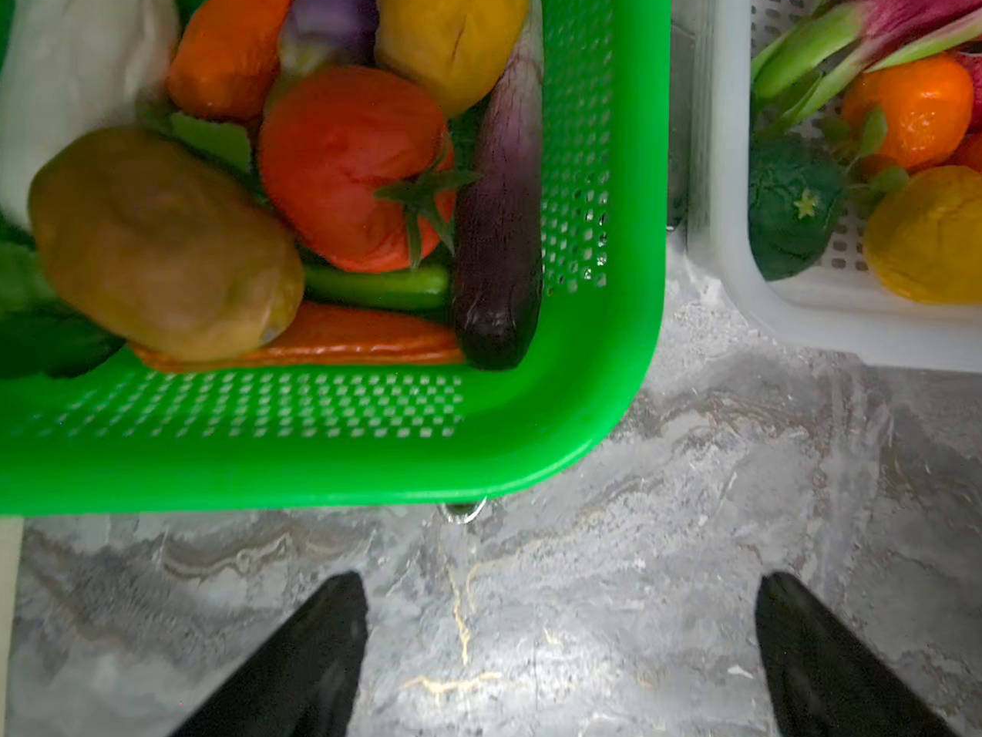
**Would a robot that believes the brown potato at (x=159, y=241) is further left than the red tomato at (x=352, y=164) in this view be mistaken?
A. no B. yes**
A.

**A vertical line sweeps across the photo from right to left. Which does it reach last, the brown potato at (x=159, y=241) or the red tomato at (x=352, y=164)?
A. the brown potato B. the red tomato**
A.

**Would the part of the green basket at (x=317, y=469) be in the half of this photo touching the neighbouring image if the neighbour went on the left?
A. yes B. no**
A.

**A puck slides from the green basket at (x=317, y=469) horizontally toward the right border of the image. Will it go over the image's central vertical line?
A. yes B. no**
A.

